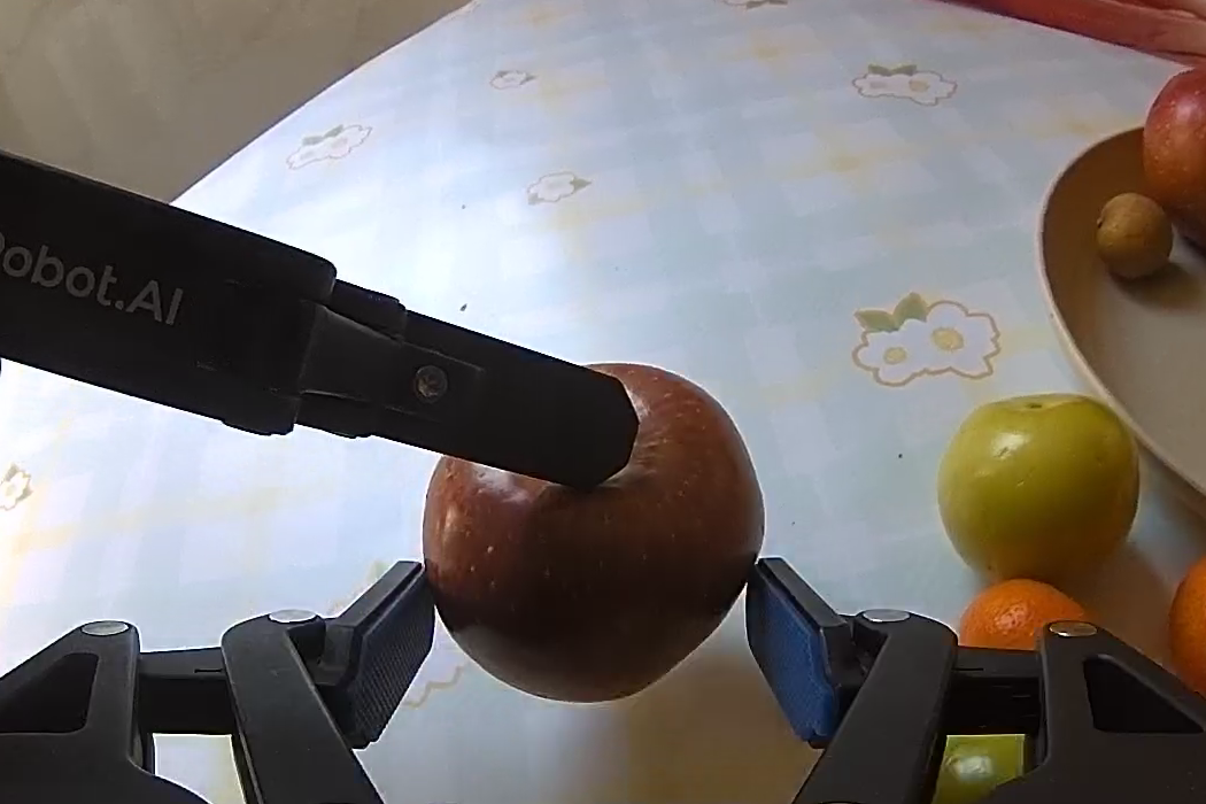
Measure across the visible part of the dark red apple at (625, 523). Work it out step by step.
Real size ≈ 5.3 cm
Edges: (449, 630), (746, 451)
Apparent size = sqrt((746 - 449)^2 + (630 - 451)^2) = 347 px
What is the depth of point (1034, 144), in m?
0.310
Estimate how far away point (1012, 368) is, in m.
0.237
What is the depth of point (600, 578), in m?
0.116
